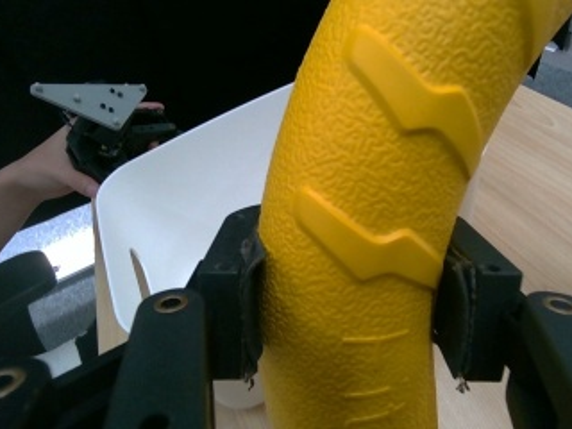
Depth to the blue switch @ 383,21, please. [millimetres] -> I can't spot any blue switch.
